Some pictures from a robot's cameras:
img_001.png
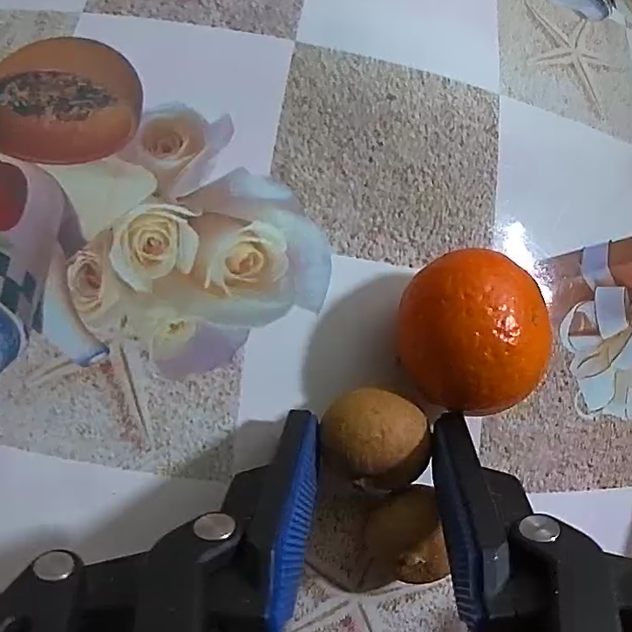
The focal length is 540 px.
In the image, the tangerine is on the right.
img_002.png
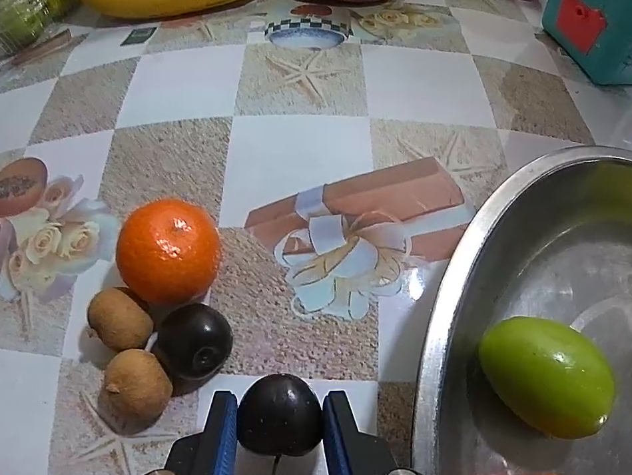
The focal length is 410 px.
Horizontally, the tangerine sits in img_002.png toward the left.
